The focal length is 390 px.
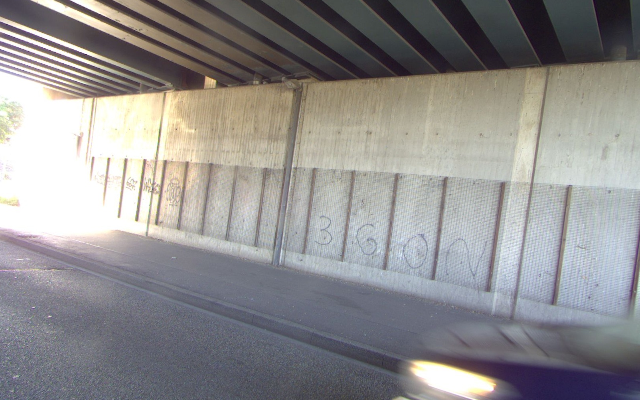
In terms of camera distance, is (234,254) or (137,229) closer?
(234,254)

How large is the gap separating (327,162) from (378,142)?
132 cm

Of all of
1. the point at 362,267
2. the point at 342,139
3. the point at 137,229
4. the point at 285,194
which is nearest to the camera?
the point at 362,267

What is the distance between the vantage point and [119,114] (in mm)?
14373

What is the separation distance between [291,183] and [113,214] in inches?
305

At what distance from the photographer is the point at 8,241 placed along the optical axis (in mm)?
9683

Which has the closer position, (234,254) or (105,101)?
(234,254)

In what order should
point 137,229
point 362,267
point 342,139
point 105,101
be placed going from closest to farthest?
1. point 362,267
2. point 342,139
3. point 137,229
4. point 105,101

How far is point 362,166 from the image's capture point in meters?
8.88

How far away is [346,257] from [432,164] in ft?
8.93

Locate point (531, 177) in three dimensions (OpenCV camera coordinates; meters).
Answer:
(3.84, -0.39, 7.10)

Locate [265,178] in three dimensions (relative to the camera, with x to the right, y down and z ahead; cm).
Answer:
(-141, -55, 1037)

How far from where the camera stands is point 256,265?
377 inches

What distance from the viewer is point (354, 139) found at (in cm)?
910

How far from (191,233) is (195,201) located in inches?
36.7

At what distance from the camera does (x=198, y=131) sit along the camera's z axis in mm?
11995

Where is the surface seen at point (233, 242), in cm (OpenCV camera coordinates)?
(-236, 113, 1079)

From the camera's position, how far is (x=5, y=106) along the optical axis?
70986mm

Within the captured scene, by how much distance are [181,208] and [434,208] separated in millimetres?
7683

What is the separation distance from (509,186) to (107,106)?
13.9m

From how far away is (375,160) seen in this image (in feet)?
28.7

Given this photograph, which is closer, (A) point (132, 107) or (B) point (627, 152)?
(B) point (627, 152)

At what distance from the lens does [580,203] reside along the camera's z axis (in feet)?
21.6
